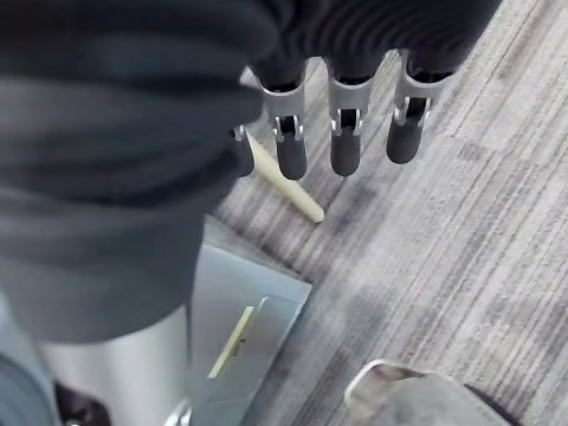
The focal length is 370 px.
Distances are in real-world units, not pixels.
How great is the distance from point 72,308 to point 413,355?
490mm

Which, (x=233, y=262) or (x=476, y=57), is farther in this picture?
(x=476, y=57)

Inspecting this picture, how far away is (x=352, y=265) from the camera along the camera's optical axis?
0.551 metres

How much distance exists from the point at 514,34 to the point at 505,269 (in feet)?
1.235

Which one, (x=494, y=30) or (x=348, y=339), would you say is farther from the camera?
(x=494, y=30)

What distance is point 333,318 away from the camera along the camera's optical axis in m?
0.533

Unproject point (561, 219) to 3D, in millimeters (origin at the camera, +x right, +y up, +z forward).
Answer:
(353, -8, 467)

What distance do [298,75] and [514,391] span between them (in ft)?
1.537

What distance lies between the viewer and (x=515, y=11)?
60.3 centimetres

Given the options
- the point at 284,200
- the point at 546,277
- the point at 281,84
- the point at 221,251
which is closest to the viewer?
the point at 281,84

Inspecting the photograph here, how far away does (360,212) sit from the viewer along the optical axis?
0.580 m

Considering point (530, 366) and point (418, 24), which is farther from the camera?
point (530, 366)

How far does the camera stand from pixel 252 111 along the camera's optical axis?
6.9cm

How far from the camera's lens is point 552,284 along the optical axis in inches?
17.51

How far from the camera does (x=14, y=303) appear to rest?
0.206 ft

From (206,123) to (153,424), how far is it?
6.2 cm

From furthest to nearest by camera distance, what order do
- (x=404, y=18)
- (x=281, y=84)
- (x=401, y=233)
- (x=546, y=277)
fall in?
(x=401, y=233) → (x=546, y=277) → (x=281, y=84) → (x=404, y=18)

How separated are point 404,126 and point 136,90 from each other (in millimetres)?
122

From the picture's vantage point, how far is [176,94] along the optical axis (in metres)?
0.055

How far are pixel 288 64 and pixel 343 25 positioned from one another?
31mm

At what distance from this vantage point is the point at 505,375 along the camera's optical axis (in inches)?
16.92

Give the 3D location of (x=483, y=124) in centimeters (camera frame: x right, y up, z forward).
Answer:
(29.6, 13.0, 55.5)

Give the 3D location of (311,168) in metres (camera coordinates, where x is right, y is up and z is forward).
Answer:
(0.049, 0.077, 0.649)
